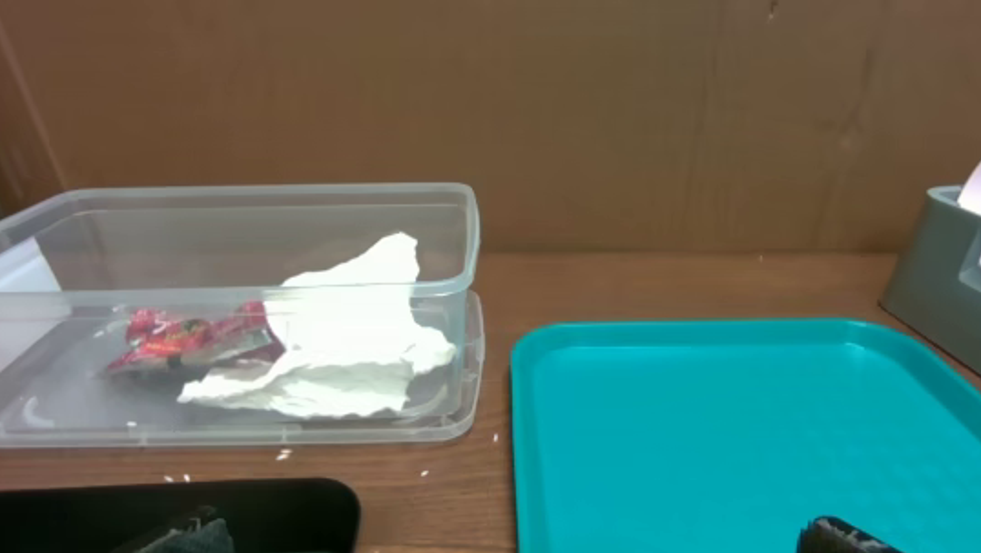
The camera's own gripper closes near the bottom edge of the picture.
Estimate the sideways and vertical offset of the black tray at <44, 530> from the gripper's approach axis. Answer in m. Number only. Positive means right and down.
-0.221, 0.132

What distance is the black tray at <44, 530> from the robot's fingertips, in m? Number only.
0.290

